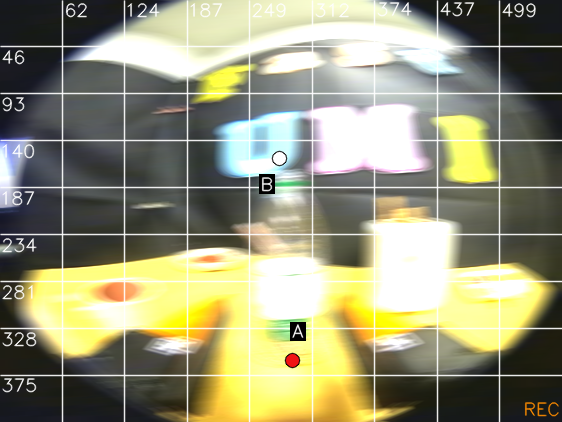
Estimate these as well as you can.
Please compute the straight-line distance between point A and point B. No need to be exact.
69 cm
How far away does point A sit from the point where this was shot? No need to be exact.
15 cm
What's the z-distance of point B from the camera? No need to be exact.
71 cm
